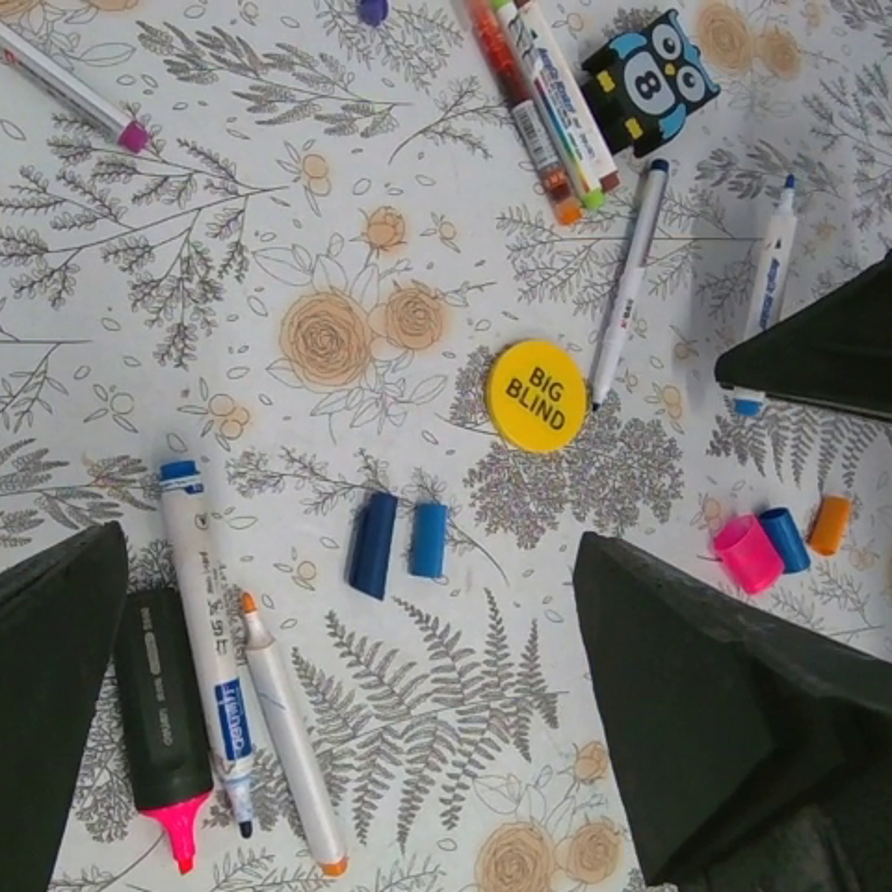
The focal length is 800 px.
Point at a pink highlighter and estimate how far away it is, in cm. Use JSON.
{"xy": [157, 679], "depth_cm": 27.6}
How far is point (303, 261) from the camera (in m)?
0.323
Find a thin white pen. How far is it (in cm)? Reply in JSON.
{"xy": [266, 664], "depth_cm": 29.5}
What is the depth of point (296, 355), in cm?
31.9
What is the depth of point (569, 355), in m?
0.369
